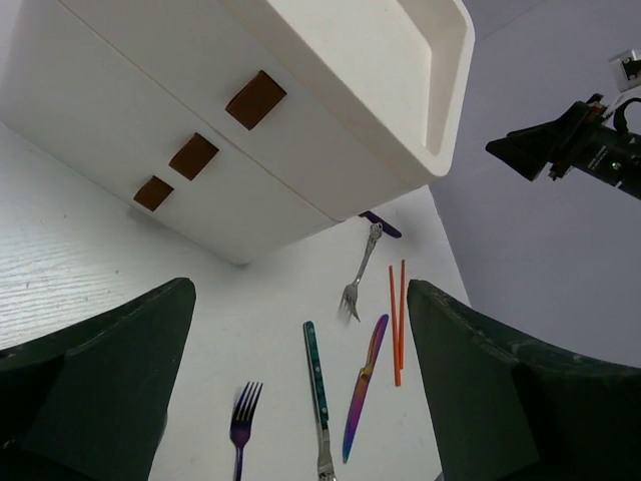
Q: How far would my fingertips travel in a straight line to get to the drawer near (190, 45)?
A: 16.4 centimetres
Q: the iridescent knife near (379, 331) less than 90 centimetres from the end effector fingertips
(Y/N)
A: Y
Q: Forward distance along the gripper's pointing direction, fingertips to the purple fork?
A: 4.1 centimetres
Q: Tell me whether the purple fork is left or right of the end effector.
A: Left
